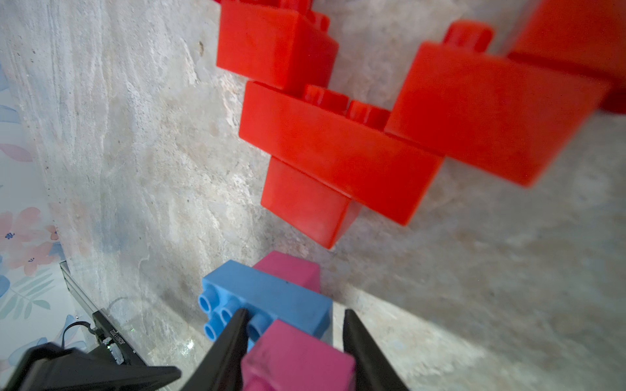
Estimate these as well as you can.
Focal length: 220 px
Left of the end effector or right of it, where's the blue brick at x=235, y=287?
left
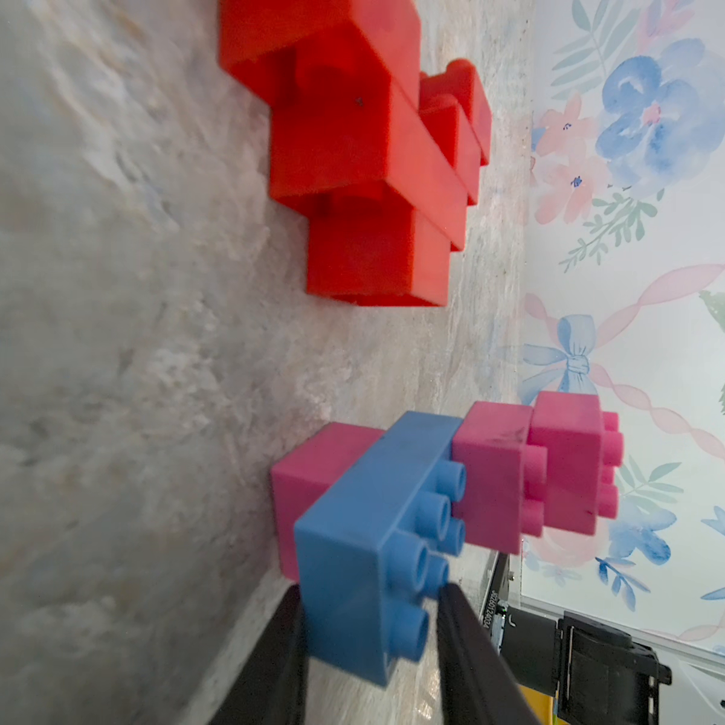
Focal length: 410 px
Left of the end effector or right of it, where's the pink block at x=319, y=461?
left
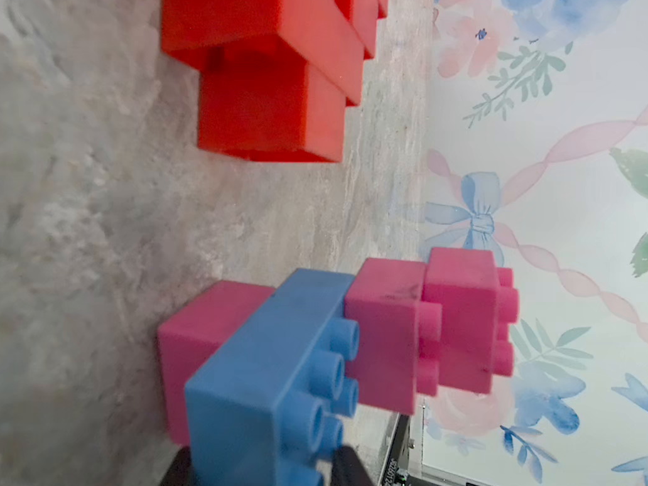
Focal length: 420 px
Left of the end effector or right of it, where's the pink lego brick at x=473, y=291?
right
